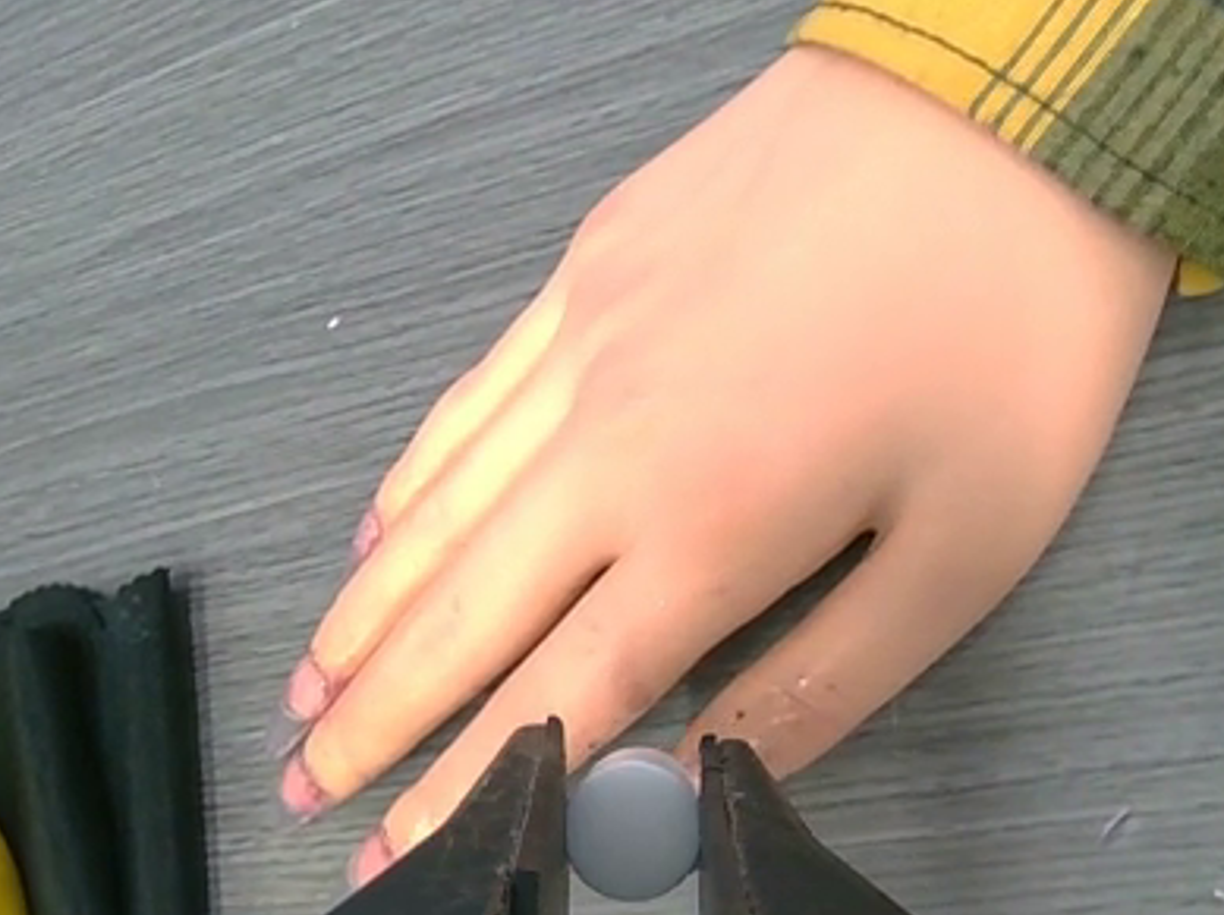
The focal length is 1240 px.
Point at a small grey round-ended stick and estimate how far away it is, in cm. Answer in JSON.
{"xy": [637, 841], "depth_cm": 12.8}
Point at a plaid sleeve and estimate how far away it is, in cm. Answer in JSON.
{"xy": [1061, 1], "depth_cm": 14.5}
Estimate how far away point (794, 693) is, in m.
0.17
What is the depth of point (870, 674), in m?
0.17
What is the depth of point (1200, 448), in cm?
17.3
